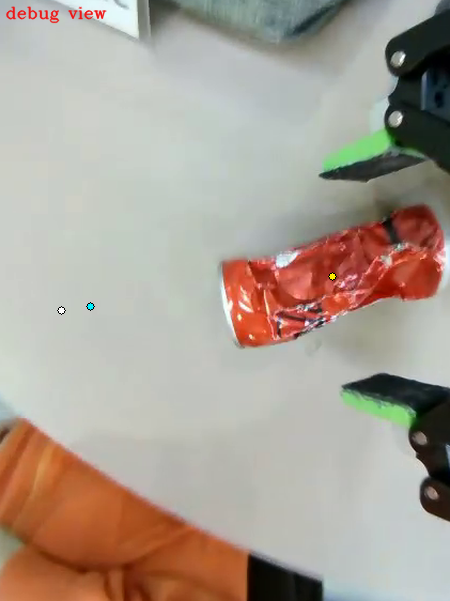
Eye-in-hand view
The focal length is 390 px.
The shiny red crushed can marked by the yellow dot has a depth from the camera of 0.191 meters.
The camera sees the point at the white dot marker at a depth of 0.261 meters.
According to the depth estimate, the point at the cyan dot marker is 0.257 meters from the camera.
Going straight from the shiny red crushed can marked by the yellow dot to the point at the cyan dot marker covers 0.163 meters.
